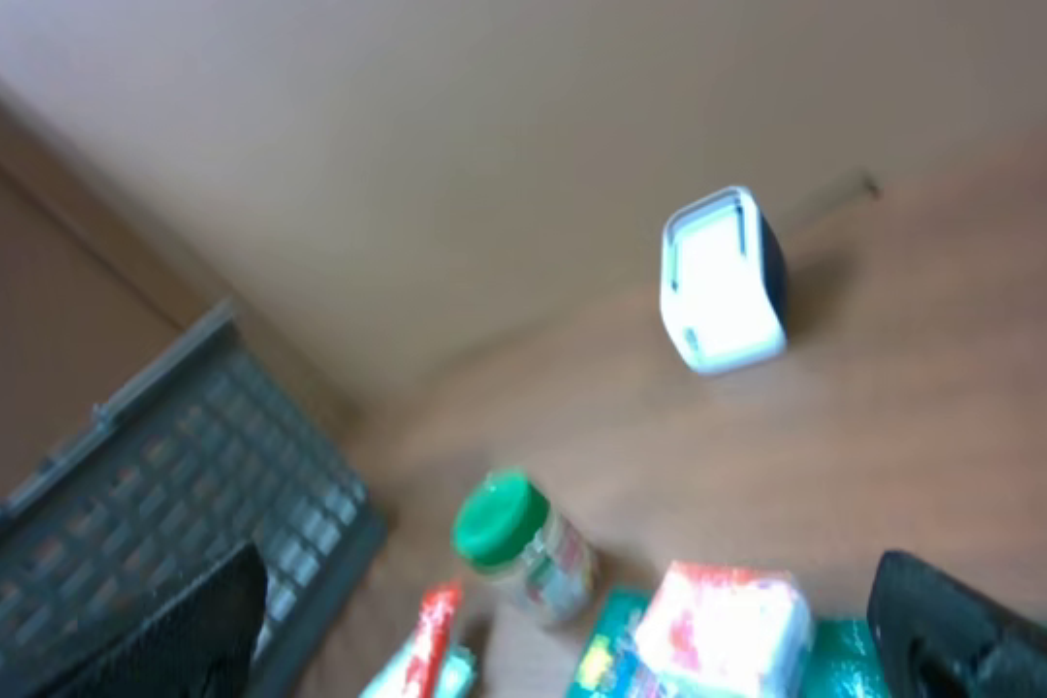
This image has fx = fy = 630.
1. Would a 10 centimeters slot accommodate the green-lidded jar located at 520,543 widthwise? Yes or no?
yes
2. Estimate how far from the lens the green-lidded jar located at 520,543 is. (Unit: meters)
I'd say 0.387 meters.
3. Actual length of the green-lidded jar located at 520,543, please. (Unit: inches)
Around 4.2 inches long.
